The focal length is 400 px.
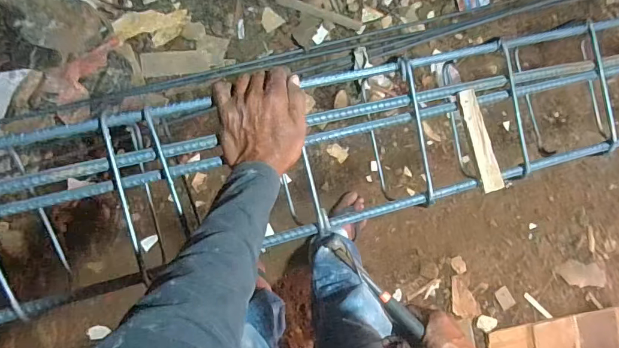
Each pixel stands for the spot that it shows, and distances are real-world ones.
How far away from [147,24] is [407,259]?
109.2cm

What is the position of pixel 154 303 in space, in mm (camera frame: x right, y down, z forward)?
(-118, 99, 313)

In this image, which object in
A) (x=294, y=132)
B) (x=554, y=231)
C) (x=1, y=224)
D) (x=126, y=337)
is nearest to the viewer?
(x=126, y=337)

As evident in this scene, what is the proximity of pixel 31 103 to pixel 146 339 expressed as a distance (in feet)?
3.65

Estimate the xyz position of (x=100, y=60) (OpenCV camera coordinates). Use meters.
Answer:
(-0.606, -0.331, 1.175)

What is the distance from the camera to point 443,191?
1.816 ft

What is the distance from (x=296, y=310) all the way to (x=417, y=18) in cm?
103.7

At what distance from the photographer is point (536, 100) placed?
1.36 meters

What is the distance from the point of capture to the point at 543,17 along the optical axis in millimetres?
1381

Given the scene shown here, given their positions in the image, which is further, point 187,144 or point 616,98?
point 616,98

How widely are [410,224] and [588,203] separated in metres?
0.64

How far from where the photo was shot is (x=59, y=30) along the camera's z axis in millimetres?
1115

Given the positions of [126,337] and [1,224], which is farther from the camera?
[1,224]

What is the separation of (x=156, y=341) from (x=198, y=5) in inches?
46.77

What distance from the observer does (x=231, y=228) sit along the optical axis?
1.265 ft

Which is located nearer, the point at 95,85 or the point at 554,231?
the point at 95,85

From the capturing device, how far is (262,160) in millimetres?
460

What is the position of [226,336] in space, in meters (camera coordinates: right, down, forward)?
(-0.065, 0.128, 0.321)

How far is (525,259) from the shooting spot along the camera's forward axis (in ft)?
4.35

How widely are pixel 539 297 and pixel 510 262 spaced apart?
0.498 feet

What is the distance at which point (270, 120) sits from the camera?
0.46 meters

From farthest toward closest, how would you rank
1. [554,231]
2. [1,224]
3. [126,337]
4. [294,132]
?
1. [554,231]
2. [1,224]
3. [294,132]
4. [126,337]

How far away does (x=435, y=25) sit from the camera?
1.35 m
